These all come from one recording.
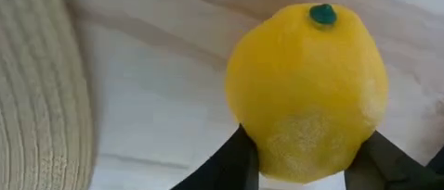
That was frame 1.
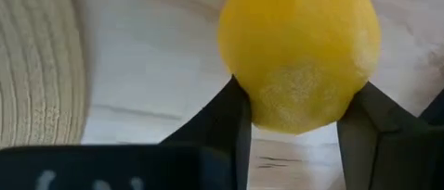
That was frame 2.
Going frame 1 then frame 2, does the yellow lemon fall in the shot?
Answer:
No
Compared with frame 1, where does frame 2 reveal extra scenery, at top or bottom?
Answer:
Bottom
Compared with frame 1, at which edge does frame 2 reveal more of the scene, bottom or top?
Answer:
Bottom
